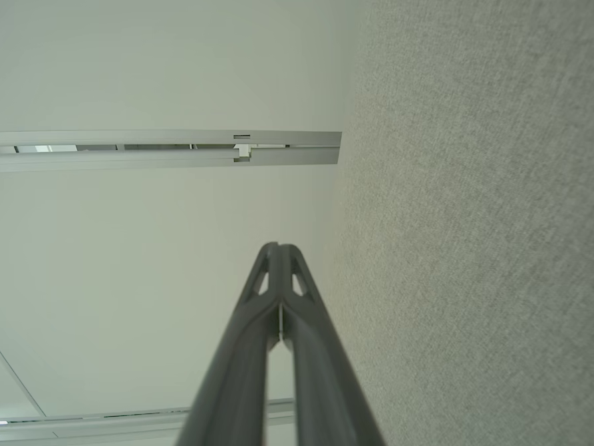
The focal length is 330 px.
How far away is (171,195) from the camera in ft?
1.916

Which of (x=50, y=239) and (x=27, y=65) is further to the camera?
(x=50, y=239)

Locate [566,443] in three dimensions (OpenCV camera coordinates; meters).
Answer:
(0.113, 0.093, 0.140)

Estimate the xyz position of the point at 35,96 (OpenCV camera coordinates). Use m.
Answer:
(-0.404, -0.196, 0.469)

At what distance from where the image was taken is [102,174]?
542 mm

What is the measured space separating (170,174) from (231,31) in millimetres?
252

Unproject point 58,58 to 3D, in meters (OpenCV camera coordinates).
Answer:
(-0.356, -0.246, 0.456)

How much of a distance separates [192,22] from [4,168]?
38.9 cm

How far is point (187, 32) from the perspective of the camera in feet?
1.599

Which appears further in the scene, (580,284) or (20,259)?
(20,259)

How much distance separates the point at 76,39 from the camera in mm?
453

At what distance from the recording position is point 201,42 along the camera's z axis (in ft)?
1.627

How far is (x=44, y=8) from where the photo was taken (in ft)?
1.399

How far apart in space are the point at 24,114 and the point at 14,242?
25.1cm

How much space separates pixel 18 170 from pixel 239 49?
1.355 feet

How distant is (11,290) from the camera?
0.615 metres

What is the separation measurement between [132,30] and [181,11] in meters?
0.078

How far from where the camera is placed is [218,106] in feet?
1.763

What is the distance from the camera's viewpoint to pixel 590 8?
0.419 ft

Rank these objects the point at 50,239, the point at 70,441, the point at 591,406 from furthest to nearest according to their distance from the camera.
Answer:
the point at 70,441 → the point at 50,239 → the point at 591,406

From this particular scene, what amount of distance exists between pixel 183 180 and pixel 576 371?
1.843ft

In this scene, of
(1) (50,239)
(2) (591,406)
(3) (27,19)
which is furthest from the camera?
(1) (50,239)

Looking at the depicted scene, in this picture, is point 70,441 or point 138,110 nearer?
point 138,110
